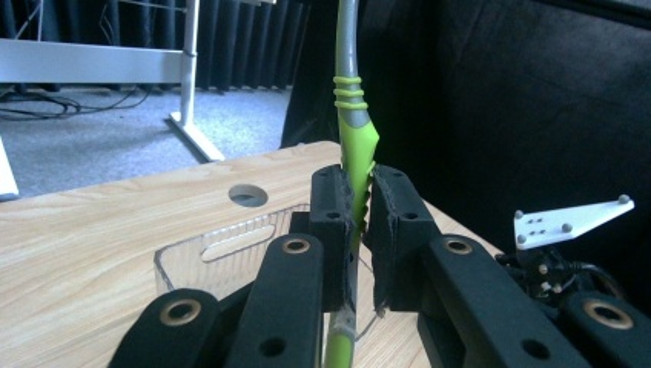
> How much distance lies between the spot at pixel (244, 52) and the green toothbrush located at (353, 144), point to point (m)? No need to be exact.
approx 2.4 m
> When you look at this picture and think about how far things are from the camera, which would you say is nearer, the spot at pixel (321, 128) or the green toothbrush located at (353, 144)?
The green toothbrush located at (353, 144) is nearer the lens.
> Tell me the distance from the viewpoint to the spot at pixel (244, 52). [m] No need to be exact.
It's roughly 2.3 m from the lens.
> Depth reading at the spot at pixel (17, 86) (m)? No need to be exact.
I'd estimate 1.5 m.
> Could you estimate how far the spot at pixel (148, 89) is from the camera (m)? No need to be exact.
2.0 m from the camera.
> Looking at this photo, is the spot at pixel (582, 169) or the spot at pixel (254, 135) farther from where the picture was taken?
The spot at pixel (254, 135) is the farther one.
> If you measured straight from the spot at pixel (17, 86) to the spot at pixel (321, 128) with a ruler, what would you get (m)? No need to be exact.
roughly 1.4 m
> Say how far the spot at pixel (403, 275) is from the spot at pixel (582, 169). [m] No need to be exact.
1.2 m
